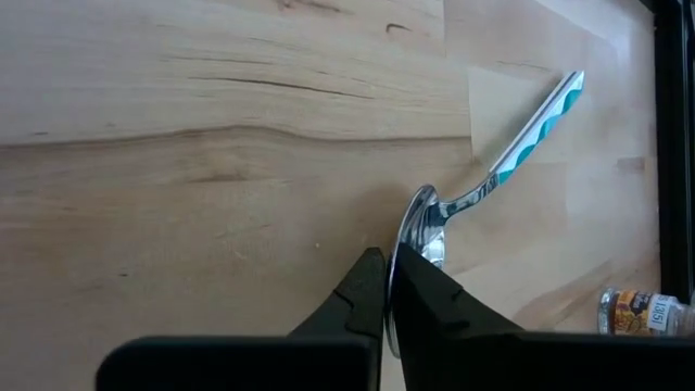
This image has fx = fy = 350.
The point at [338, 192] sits 105 millimetres from the camera.
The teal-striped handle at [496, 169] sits 148 millimetres from the camera.
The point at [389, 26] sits 117 millimetres from the camera.
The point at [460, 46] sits 141 millimetres from the camera.
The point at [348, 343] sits 35 millimetres from the camera.
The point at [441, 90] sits 134 millimetres from the camera.
